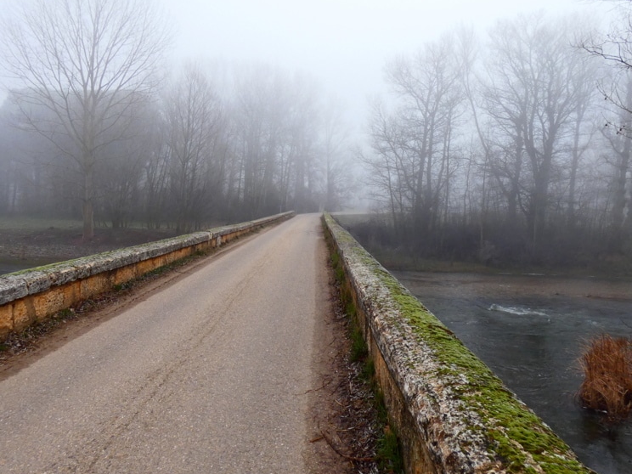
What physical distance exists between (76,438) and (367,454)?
5.80 feet

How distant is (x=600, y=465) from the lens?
5589 millimetres

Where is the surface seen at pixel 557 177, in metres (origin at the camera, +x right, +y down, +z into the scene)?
(15.36, -3.86, 26.20)

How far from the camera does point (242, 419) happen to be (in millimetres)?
2815

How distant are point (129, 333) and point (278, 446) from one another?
2.79 metres

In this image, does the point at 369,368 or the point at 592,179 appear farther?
the point at 592,179

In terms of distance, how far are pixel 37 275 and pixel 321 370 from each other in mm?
3499

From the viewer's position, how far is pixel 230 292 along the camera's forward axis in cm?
684

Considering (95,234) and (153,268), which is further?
(95,234)

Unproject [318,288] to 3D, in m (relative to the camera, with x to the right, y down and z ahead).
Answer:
(0.03, 0.94, 7.51)

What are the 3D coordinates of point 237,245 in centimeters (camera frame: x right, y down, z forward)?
(-291, 31, 1469)

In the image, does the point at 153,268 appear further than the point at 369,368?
Yes

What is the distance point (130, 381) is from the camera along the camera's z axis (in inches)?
130

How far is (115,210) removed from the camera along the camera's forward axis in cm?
2797

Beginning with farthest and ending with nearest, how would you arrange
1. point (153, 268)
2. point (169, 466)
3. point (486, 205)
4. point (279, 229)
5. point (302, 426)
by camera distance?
point (486, 205), point (279, 229), point (153, 268), point (302, 426), point (169, 466)

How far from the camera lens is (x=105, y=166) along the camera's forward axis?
2906 centimetres

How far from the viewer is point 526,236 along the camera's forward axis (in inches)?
1025

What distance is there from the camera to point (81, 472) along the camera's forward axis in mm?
2133

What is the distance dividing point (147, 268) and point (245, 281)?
199cm

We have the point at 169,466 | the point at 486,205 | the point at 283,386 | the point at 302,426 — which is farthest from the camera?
the point at 486,205

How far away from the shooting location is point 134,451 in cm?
235

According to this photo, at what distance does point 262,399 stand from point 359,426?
778 mm

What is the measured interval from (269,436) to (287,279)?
18.6 feet
